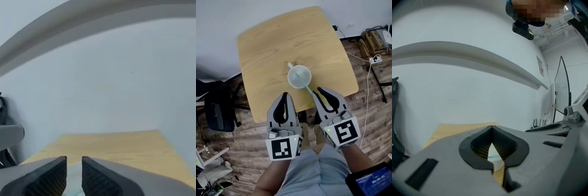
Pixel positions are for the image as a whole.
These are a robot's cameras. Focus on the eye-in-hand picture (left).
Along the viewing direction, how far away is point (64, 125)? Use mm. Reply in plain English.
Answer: Point (64, 125) lies at roughly 706 millimeters from the camera.
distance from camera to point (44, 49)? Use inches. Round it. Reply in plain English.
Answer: From the lens, point (44, 49) is about 27 inches away.
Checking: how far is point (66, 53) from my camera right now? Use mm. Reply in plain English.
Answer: Point (66, 53) sits 654 millimeters from the camera.
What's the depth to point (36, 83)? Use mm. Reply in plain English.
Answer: Seen from the camera, point (36, 83) lies at a depth of 726 millimeters.
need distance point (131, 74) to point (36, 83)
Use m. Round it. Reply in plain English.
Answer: The vector from point (131, 74) to point (36, 83) has a length of 0.65 meters.
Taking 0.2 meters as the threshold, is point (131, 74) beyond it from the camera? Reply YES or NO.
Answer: YES
